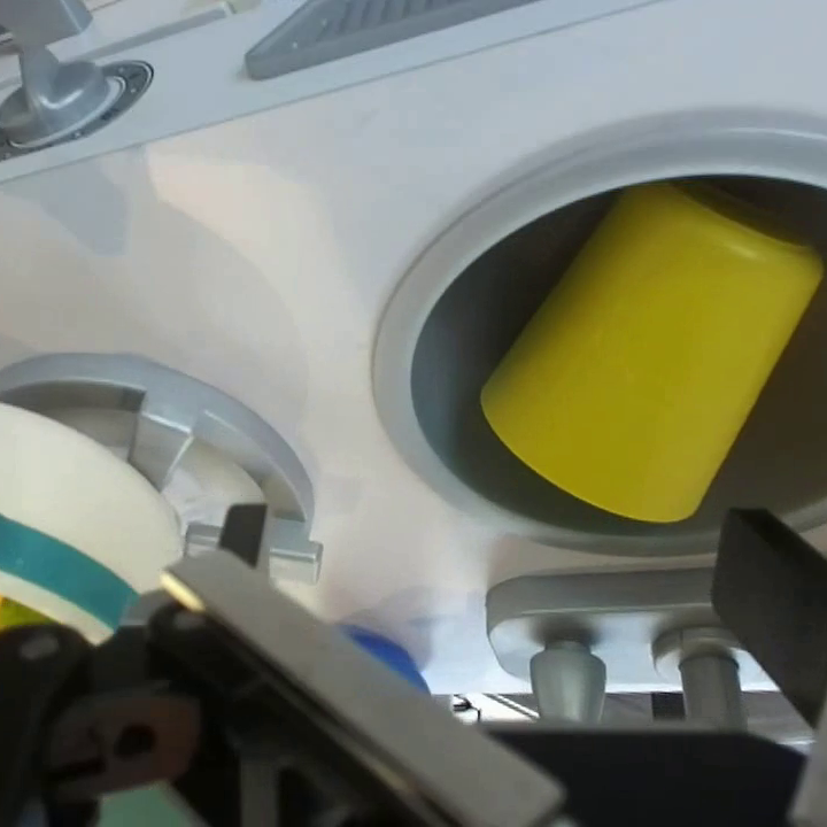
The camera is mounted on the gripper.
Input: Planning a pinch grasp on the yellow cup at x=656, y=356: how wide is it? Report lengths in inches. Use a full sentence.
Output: Side to side, the width of the yellow cup at x=656, y=356 is about 2.5 inches.
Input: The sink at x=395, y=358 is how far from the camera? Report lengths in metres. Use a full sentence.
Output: The distance between the lens and the sink at x=395, y=358 is 0.242 metres.
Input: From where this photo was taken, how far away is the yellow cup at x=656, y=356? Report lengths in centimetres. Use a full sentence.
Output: Relative to the camera, the yellow cup at x=656, y=356 sits at a depth of 22.8 centimetres.
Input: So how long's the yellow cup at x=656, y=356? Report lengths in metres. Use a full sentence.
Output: At its longest, the yellow cup at x=656, y=356 measures roughly 0.094 metres.
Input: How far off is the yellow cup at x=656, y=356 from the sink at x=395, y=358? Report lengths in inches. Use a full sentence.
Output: A straight line from the sink at x=395, y=358 to the yellow cup at x=656, y=356 would be 2.8 inches long.
